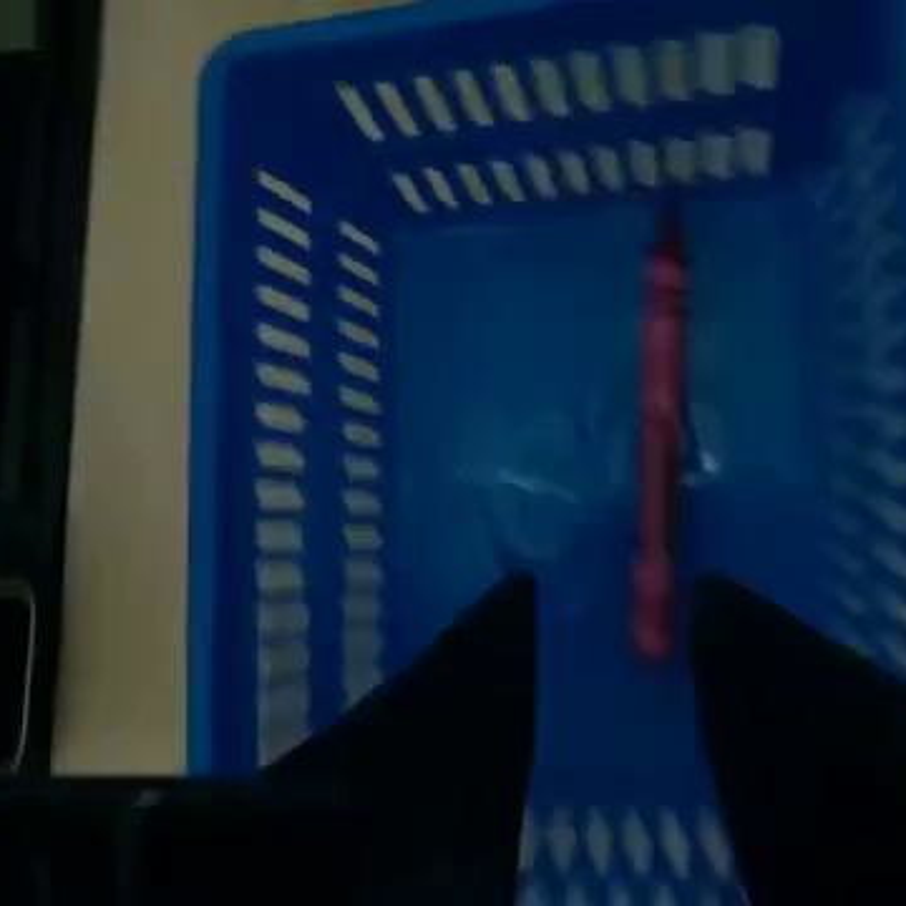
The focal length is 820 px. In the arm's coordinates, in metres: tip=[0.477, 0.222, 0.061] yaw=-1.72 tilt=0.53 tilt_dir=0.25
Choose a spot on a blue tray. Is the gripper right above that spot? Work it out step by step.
Blue tray: at (451, 147)
Where the gripper would land: (656, 586)
Offset right in the image: about -0.037 m
Offset up in the image: about 0.084 m
Image right, in the arm's axes = (cos(yaw), sin(yaw)) = (cos(-1.72), sin(-1.72)) = (-0.149, -0.989)
Image up, in the arm's axes = (-sin(yaw), cos(yaw)) = (0.989, -0.149)
Move = offset right * image right + offset up * image up = -0.037 * (-0.149, -0.989) + 0.084 * (0.989, -0.149) = (0.089, 0.024) m
Goal = tip + move = (0.477, 0.222) + (0.089, 0.024) = (0.566, 0.246) m
Length of the move = sqrt(0.089^2 + 0.024^2) = 0.092 m
Lined up (within 0.02 m)? 0.092 >= 0.02, so no
